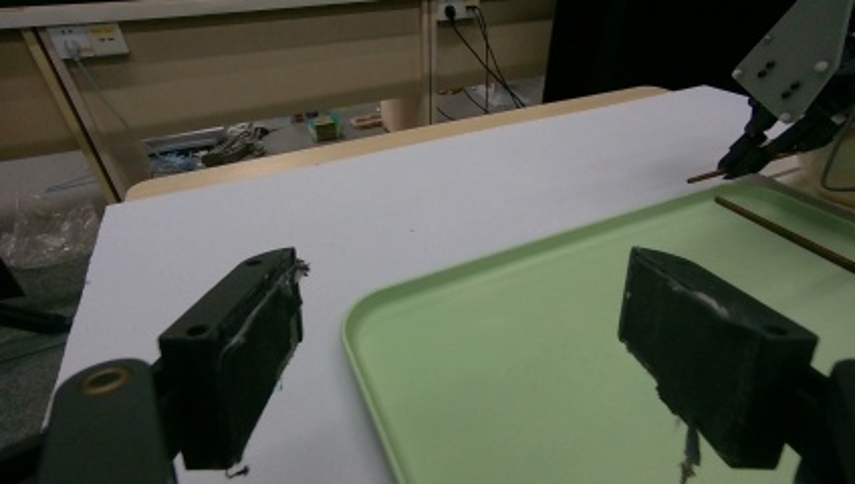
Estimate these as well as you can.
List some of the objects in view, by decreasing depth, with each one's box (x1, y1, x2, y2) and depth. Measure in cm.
1. beige container: [381, 97, 425, 133]; 214.2 cm
2. clear plastic bag: [0, 196, 101, 313]; 152.0 cm
3. white power outlet: [46, 22, 129, 58]; 128.3 cm
4. light green tray: [343, 186, 855, 484]; 24.4 cm

